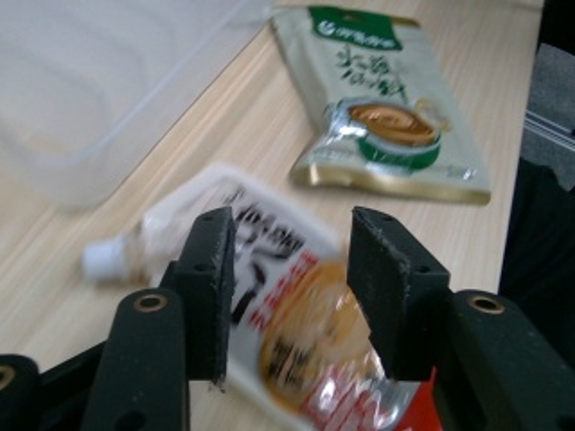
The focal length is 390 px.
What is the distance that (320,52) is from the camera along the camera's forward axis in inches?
10.58

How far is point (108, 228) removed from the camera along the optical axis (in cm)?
18.7

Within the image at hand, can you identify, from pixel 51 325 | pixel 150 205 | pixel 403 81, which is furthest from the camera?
pixel 403 81

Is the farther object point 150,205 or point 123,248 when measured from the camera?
point 150,205

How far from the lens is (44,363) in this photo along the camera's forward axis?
0.15m

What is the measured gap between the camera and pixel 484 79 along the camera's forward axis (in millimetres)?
307

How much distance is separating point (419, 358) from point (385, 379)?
0.09 m

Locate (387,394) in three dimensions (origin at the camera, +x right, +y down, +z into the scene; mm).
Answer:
(40, 71, 158)

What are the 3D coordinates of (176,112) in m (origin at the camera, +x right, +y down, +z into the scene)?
(-0.062, -0.058, 0.214)

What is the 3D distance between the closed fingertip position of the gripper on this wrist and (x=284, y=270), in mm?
63

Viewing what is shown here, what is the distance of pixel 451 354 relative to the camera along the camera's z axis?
73 millimetres

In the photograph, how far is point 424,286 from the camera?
7.7cm

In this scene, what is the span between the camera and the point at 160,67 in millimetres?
248

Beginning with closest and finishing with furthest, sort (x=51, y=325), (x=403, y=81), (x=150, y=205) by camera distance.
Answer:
(x=51, y=325), (x=150, y=205), (x=403, y=81)

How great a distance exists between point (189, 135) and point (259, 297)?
0.365 feet

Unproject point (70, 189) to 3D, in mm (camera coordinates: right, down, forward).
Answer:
(-94, -11, 163)

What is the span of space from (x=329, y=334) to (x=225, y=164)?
11.0 centimetres

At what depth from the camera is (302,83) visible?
25.8 cm

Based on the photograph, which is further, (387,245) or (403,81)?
(403,81)

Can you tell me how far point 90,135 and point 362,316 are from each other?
0.17 metres

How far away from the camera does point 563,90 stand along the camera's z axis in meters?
1.44

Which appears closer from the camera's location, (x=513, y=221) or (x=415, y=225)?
(x=415, y=225)

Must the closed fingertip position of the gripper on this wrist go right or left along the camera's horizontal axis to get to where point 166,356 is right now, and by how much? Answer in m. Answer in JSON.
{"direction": "left", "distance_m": 0.019}

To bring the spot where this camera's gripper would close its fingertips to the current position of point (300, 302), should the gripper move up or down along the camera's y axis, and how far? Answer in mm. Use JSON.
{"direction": "down", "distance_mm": 30}

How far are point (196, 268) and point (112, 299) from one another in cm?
11.7

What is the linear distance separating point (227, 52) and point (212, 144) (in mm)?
62

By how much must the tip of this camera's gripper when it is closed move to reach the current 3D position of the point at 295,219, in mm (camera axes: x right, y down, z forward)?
(3, -5, 88)
